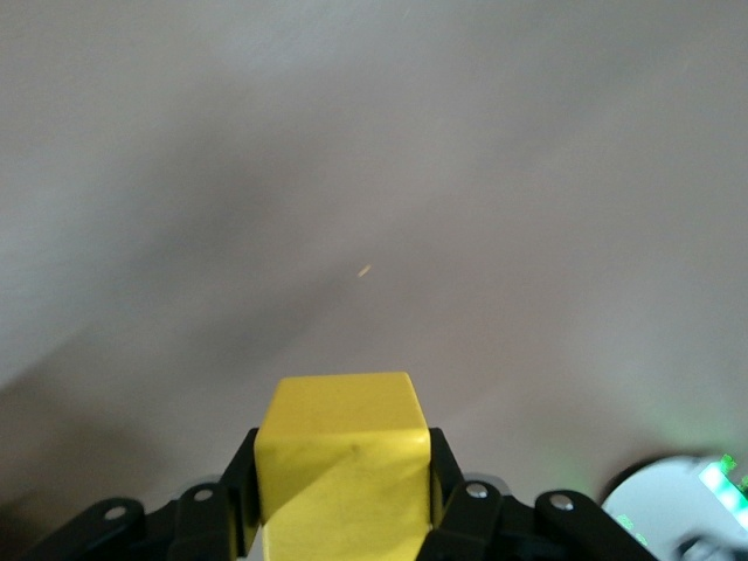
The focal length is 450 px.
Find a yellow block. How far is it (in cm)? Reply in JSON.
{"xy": [341, 444], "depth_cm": 12.7}
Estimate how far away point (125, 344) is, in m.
0.384
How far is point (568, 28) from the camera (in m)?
0.326
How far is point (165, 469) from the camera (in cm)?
45.3
